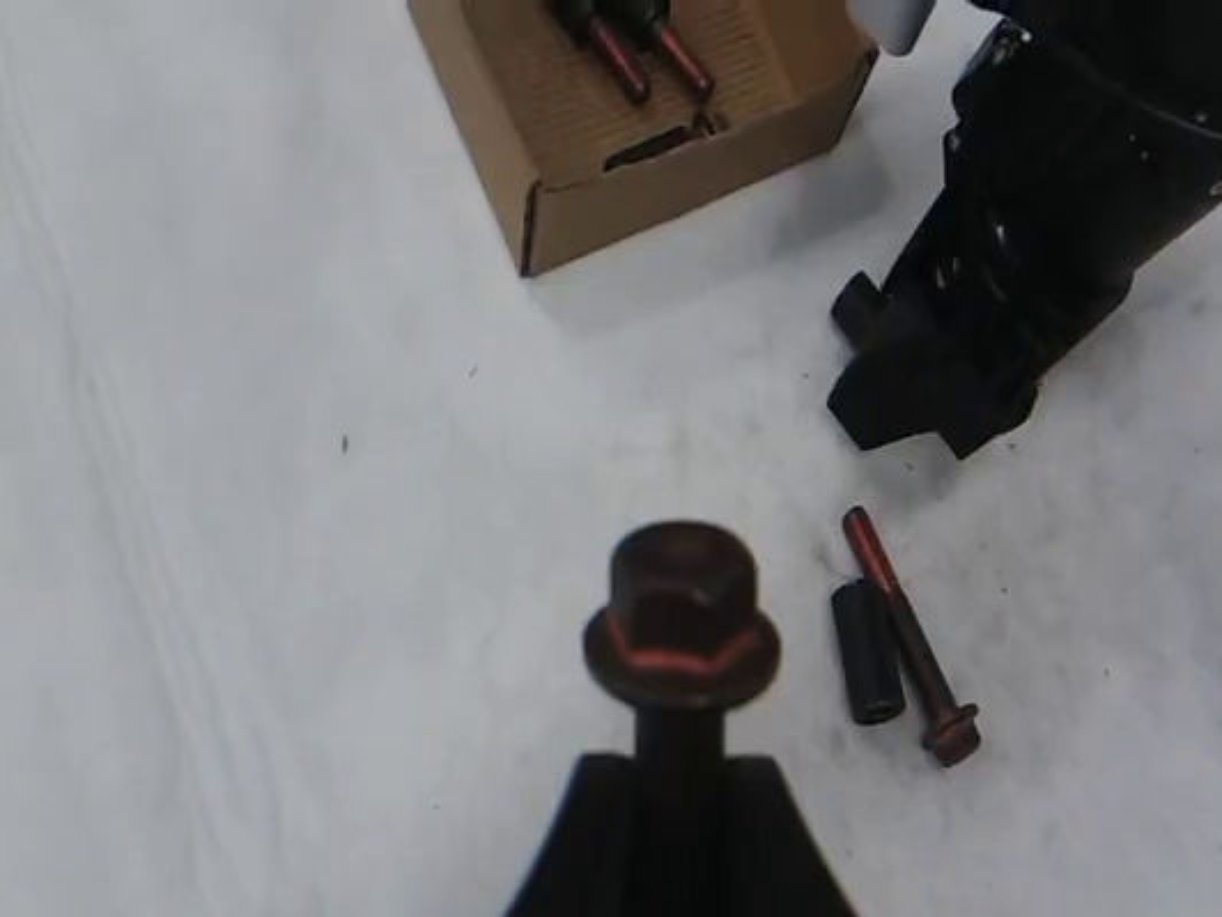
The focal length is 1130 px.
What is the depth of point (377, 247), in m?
0.391
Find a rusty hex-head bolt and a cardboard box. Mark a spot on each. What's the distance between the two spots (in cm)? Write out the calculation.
Rusty hex-head bolt: pixel (685, 637), depth: about 10.0 cm
Cardboard box: pixel (791, 70), depth: about 42.1 cm
Gap in the image plane: about 17.8 cm
Depth gap = 42.1 - 10.0 = 32.1 cm
Total distance = sqrt(gap in the image plane^2 + depth gap^2) = sqrt(17.8^2 + 32.1^2) = 36.7 cm
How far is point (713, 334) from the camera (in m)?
0.402
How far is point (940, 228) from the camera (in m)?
0.328
